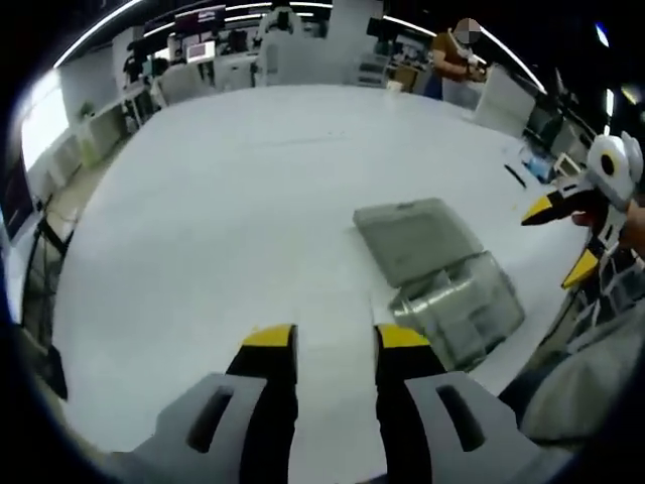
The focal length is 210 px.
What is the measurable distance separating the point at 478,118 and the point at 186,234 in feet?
4.232

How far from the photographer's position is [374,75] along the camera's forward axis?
7.480ft

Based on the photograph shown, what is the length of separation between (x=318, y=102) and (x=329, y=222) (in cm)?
56.1

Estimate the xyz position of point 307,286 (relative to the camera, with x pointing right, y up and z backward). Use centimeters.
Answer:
(-2.7, -6.1, -24.0)

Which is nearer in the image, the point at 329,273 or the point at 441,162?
the point at 329,273

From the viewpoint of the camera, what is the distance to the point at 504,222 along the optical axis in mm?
358

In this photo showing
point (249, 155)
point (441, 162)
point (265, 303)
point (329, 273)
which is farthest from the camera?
point (441, 162)

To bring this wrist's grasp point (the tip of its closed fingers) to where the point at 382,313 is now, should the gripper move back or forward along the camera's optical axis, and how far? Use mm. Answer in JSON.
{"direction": "forward", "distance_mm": 104}

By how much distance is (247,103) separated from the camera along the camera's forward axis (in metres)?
0.619

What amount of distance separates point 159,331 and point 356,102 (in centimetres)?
85.4

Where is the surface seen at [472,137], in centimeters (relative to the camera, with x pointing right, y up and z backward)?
(57.6, 39.4, -67.5)

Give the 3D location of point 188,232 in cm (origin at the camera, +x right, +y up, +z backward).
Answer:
(-21.0, 0.2, -26.6)

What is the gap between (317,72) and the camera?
934mm

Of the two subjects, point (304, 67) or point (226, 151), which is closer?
point (226, 151)

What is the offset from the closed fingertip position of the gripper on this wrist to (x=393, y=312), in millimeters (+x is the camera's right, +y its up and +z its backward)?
(74, -40, -105)

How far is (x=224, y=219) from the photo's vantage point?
0.288 metres

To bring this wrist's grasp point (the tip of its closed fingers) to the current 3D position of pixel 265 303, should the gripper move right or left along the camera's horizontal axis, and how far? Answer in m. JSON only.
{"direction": "left", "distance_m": 0.071}

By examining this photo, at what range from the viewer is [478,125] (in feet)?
2.809

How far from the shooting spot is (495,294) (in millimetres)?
228

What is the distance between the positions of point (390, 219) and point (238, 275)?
8.60 inches

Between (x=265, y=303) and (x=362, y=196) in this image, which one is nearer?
(x=265, y=303)

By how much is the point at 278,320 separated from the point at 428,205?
274 mm

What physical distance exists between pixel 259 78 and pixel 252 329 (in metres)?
1.907

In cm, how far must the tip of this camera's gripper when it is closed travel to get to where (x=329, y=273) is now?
13.0

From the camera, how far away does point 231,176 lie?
34.9cm

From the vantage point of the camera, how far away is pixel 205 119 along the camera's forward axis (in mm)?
527

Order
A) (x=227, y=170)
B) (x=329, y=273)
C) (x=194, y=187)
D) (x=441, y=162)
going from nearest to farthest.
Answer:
(x=329, y=273), (x=194, y=187), (x=227, y=170), (x=441, y=162)
